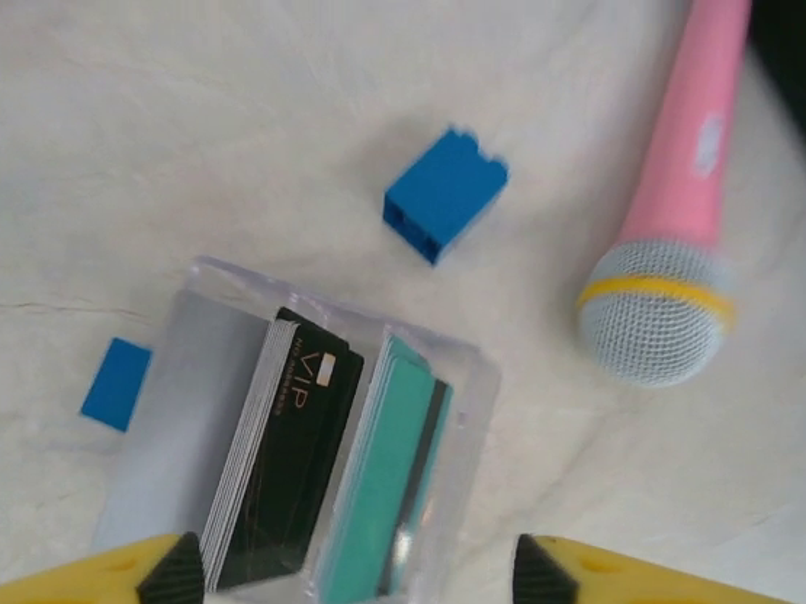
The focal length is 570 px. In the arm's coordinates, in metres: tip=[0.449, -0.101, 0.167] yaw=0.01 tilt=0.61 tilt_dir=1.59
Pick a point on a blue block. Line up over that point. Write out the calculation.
Blue block: at (440, 195)
Where the gripper would land: (358, 502)
Error right in the image: about 0.033 m
Error up in the image: about 0.113 m
Image right, in the arm's axes = (cos(yaw), sin(yaw)) = (cos(0.01), sin(0.01)) = (1.000, 0.010)
Image up, in the arm's axes = (-sin(yaw), cos(yaw)) = (-0.010, 1.000)
Move = error right * image right + error up * image up = 0.033 * (1.000, 0.010) + 0.113 * (-0.010, 1.000) = (0.032, 0.113) m
Target = tip + move = (0.449, -0.101) + (0.032, 0.113) = (0.481, 0.012) m
Length of the move = sqrt(0.032^2 + 0.113^2) = 0.117 m
Lined up to begin with (within 0.02 m)? 0.117 >= 0.02, so no
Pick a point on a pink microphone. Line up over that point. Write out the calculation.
Pink microphone: at (654, 305)
Where the gripper would land: (358, 502)
Error right in the image: about 0.104 m
Error up in the image: about 0.065 m
Image right, in the arm's axes = (cos(yaw), sin(yaw)) = (cos(0.01), sin(0.01)) = (1.000, 0.010)
Image up, in the arm's axes = (-sin(yaw), cos(yaw)) = (-0.010, 1.000)
Move = error right * image right + error up * image up = 0.104 * (1.000, 0.010) + 0.065 * (-0.010, 1.000) = (0.103, 0.066) m
Target = tip + move = (0.449, -0.101) + (0.103, 0.066) = (0.552, -0.035) m
Length of the move = sqrt(0.103^2 + 0.066^2) = 0.122 m
Lined up to begin with (within 0.02 m)? 0.122 >= 0.02, so no
